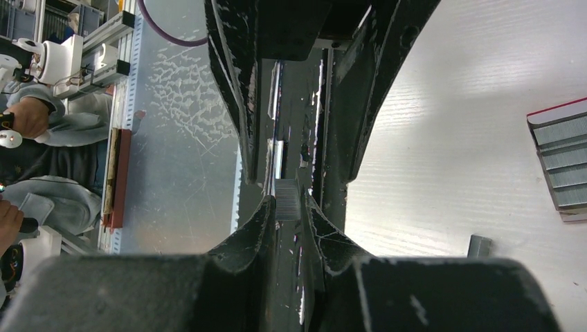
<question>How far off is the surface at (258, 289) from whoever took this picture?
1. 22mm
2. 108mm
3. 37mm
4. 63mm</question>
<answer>4. 63mm</answer>
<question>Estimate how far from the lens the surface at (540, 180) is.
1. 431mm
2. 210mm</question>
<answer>2. 210mm</answer>
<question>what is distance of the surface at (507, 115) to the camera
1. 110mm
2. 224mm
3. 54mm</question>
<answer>2. 224mm</answer>
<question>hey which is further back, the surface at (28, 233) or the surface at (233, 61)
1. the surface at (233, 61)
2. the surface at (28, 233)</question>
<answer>2. the surface at (28, 233)</answer>
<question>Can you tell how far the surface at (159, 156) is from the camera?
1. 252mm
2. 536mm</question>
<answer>2. 536mm</answer>
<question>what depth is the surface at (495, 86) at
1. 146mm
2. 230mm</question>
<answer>2. 230mm</answer>
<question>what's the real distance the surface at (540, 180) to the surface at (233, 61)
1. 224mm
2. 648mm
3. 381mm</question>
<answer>1. 224mm</answer>
